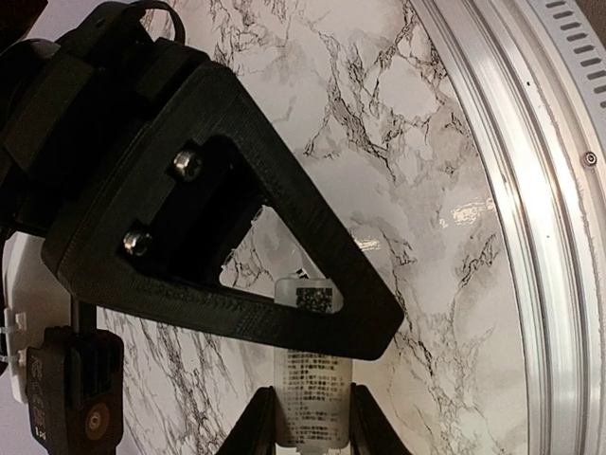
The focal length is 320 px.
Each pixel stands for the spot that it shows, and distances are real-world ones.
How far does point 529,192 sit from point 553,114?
5.9 cm

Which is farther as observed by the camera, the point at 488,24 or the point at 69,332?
the point at 488,24

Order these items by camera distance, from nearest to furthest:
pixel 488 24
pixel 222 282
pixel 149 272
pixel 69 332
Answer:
1. pixel 149 272
2. pixel 69 332
3. pixel 488 24
4. pixel 222 282

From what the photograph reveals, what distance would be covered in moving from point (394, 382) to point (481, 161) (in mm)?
178

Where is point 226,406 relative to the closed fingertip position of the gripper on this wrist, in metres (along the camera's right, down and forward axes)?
(-0.099, 0.152, 0.243)

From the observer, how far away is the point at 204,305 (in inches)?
2.53

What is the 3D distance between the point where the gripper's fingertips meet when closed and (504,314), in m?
0.163

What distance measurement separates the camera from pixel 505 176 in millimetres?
185

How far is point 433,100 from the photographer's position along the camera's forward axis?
0.208m

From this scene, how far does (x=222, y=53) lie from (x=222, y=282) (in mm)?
261

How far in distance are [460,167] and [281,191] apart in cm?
17.7

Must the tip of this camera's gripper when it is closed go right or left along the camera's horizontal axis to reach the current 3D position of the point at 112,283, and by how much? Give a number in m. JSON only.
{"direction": "left", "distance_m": 0.041}

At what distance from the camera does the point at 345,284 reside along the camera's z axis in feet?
0.250

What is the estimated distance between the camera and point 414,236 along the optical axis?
22.1cm

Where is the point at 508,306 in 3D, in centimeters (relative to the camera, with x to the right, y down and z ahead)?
(13.6, 4.9, 18.5)

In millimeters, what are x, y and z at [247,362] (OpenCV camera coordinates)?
(-64, 134, 313)

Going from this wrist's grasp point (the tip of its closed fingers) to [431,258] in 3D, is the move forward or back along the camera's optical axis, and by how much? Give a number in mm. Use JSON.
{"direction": "forward", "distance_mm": 122}

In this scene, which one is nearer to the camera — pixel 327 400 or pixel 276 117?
pixel 327 400

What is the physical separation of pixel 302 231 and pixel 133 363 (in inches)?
21.32

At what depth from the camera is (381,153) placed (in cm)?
23.2

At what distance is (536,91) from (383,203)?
143 millimetres

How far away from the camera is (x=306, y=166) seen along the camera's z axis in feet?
0.879

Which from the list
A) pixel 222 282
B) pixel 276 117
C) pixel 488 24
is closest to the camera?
pixel 488 24

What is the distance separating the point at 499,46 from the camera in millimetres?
177

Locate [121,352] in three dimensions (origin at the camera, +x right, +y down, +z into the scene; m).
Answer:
(-0.073, 0.046, 0.104)

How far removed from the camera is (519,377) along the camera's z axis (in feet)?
0.586
